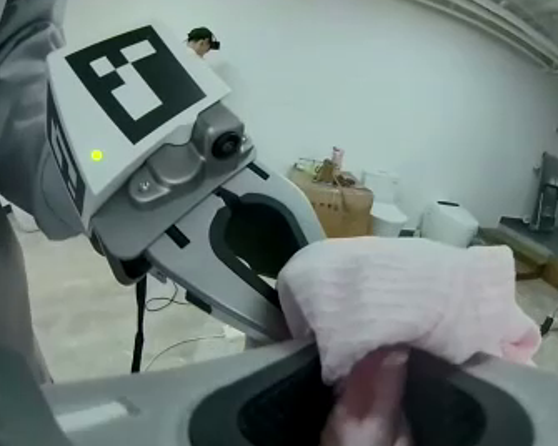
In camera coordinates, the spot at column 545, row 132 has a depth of 1.943m.
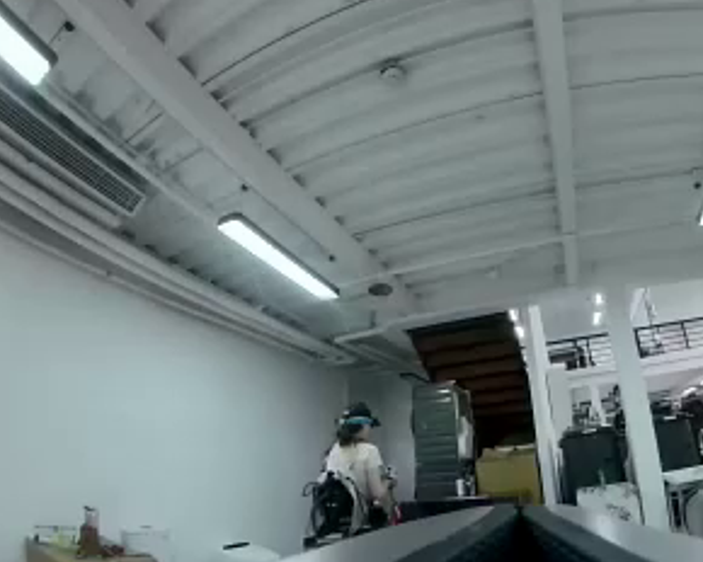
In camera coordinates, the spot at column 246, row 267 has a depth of 3.603m.
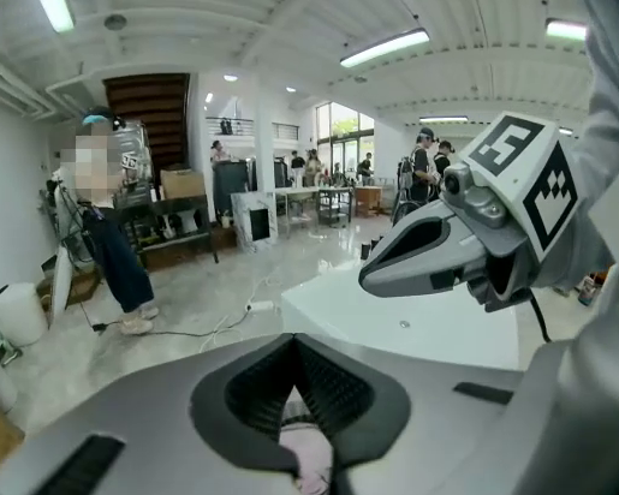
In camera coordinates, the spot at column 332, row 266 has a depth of 2.124m.
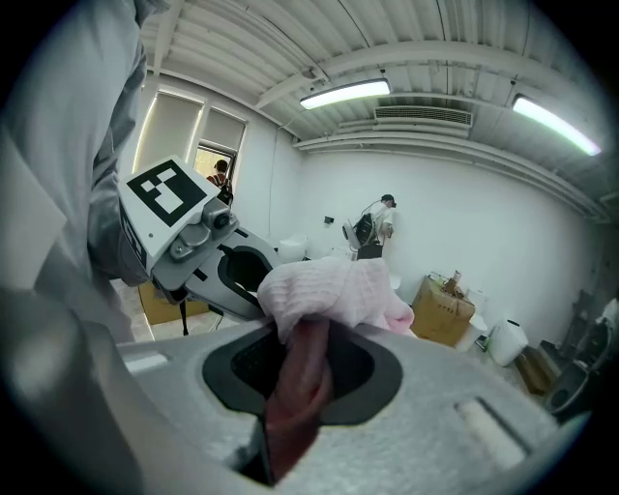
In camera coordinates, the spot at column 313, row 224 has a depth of 3.181m.
